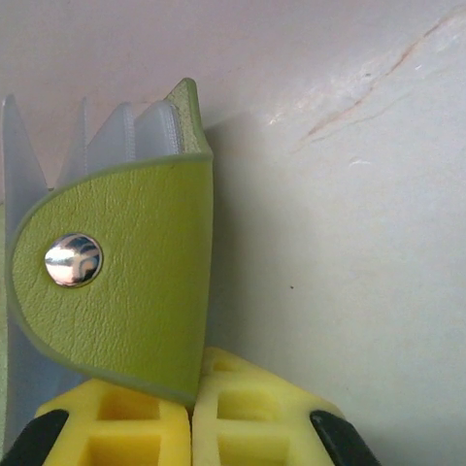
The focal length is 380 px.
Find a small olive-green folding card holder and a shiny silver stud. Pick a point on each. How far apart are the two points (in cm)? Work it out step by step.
Small olive-green folding card holder: pixel (128, 327), depth ≈ 7.0 cm
Shiny silver stud: pixel (74, 259), depth ≈ 7.1 cm
Difference across the image ≈ 1.6 cm
Depth difference = 7.1 - 7.0 = 0.1 cm
Distance = sqrt(difference across the image^2 + depth difference^2) = sqrt(1.6^2 + 0.1^2) = 1.6 cm
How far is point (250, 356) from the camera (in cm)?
9.7
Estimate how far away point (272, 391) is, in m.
0.07
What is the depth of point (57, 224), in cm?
7.3
